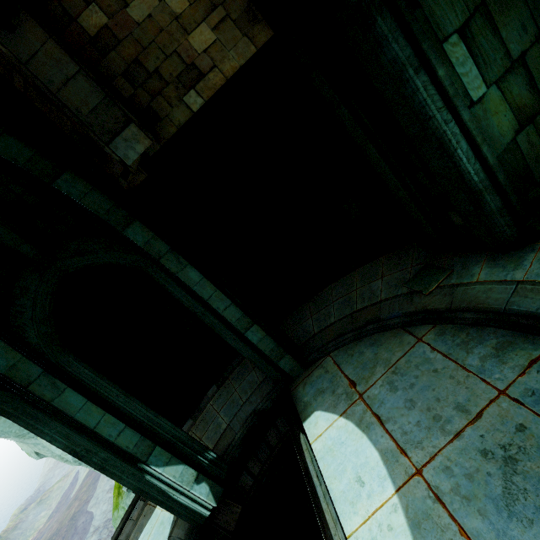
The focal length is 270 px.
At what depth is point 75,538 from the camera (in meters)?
36.0

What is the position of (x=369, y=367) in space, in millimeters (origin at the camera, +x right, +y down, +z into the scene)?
(2097, 2061, 5711)

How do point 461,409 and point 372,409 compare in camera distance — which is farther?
point 372,409

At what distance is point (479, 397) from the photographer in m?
3.90

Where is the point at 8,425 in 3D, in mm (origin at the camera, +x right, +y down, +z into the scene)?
(-6527, 3878, 6727)

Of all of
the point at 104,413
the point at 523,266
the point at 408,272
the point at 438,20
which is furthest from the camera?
the point at 408,272

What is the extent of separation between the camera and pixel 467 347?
455cm

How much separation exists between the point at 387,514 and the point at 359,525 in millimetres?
469

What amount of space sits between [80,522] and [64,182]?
54.8 metres

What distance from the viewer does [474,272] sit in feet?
17.9

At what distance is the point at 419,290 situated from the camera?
20.0 feet

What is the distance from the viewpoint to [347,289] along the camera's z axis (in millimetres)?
8406

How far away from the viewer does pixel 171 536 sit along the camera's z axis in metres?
6.15

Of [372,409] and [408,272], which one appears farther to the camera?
[408,272]

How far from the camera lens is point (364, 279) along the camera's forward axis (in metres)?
8.12

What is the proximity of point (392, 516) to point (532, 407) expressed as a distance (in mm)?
2305

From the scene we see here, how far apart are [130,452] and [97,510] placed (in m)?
49.7

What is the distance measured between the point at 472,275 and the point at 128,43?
8070mm

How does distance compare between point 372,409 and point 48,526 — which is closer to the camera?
point 372,409

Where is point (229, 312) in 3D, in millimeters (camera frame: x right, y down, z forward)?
(-949, 1009, 6391)

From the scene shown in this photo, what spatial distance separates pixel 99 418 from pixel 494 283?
7.87 m

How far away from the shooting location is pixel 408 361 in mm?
5145

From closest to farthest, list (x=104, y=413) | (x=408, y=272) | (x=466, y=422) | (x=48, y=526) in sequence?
(x=466, y=422)
(x=104, y=413)
(x=408, y=272)
(x=48, y=526)
